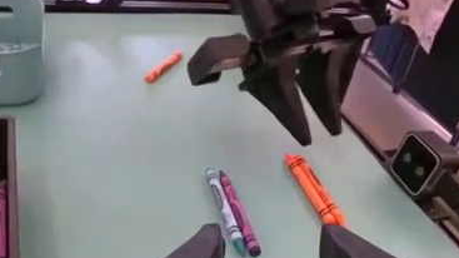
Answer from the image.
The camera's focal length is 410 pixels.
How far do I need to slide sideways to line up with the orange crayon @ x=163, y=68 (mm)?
Left: 100 mm.

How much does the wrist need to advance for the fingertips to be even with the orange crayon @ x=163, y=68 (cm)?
41.7 cm.

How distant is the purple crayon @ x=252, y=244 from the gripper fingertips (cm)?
19.7 cm.

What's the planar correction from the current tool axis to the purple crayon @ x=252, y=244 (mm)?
Right: 2 mm, then down: 98 mm.

